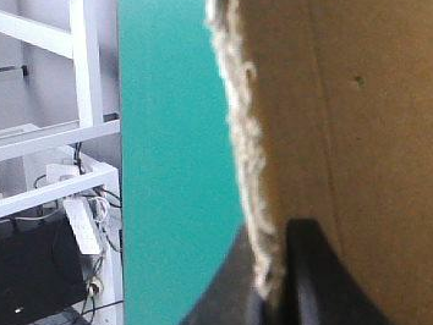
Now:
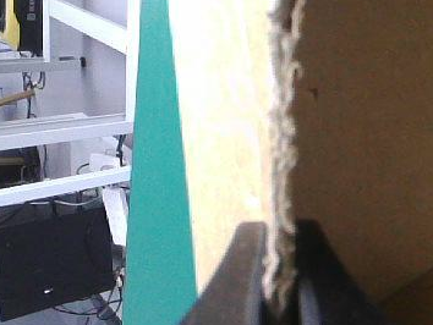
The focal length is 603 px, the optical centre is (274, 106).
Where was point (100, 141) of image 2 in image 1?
[55, 151]
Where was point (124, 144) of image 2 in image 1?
[81, 152]
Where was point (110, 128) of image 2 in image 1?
[65, 137]
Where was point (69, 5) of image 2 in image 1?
[3, 13]
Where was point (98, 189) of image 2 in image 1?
[58, 201]
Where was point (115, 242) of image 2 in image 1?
[83, 252]
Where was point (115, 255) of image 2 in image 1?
[84, 265]
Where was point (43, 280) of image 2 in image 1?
[12, 299]
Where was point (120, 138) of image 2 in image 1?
[76, 146]
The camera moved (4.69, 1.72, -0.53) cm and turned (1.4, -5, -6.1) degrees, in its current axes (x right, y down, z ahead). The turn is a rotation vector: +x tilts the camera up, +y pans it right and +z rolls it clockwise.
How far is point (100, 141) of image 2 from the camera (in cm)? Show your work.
In image 1: (55, 151)
Lens distortion: small
Corrected for the turn = (55, 151) rotated by (-1.4, 5, 6.1) degrees = (108, 144)
Shift in x = 108 - 100 = 8 px, too small to triangulate
Depth by eye ≈ 302.0 cm
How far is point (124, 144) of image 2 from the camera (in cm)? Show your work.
In image 1: (81, 152)
Lens distortion: small
Corrected for the turn = (81, 152) rotated by (-1.4, 5, 6.1) degrees = (133, 148)
Shift in x = 133 - 124 = 9 px, too small to triangulate
Depth by eye ≈ 285.0 cm
